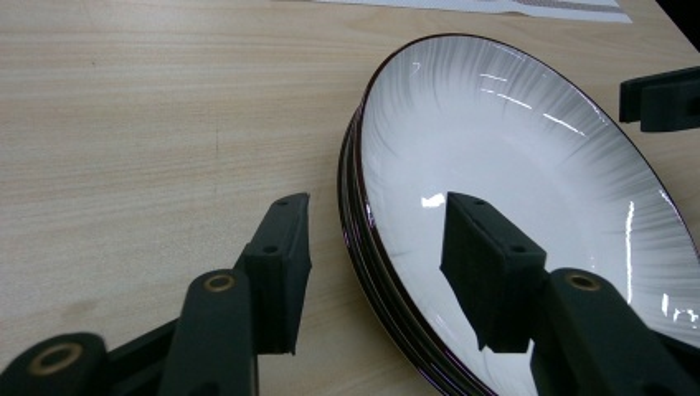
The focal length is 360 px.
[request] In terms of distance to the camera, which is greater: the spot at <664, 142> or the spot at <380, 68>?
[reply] The spot at <664, 142>
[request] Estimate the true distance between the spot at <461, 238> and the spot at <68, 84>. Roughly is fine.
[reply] About 6 inches
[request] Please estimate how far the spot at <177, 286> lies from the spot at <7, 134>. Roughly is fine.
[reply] About 3 inches
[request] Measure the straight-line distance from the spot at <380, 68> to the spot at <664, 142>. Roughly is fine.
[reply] About 13 inches
